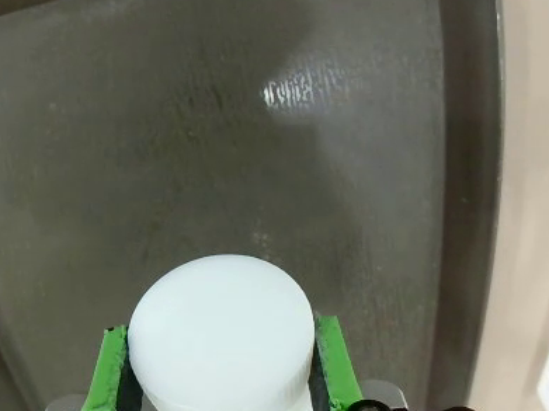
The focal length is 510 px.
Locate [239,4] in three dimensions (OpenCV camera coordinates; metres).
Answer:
(-0.013, -0.083, 0.199)

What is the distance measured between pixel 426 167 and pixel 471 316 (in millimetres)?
90

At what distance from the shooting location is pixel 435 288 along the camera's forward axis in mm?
270

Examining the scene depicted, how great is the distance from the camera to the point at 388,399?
0.118 metres

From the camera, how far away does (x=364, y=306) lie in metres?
0.268

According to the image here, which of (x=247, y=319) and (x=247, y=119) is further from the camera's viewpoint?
(x=247, y=119)

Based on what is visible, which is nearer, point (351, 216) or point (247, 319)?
point (247, 319)

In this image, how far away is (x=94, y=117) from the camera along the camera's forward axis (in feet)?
0.685

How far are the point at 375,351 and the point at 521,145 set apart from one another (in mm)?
141

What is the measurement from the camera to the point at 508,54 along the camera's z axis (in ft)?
0.741

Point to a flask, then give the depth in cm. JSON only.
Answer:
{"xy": [219, 335], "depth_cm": 13.3}

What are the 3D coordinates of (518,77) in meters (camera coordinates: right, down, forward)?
(0.123, -0.065, 0.231)

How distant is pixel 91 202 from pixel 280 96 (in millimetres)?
98

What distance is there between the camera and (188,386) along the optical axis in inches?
4.85

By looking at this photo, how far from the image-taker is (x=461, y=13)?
20.9 cm

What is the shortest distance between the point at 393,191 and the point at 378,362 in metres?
0.108

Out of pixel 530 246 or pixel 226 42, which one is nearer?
pixel 226 42

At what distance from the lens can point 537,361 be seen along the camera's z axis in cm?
31.5
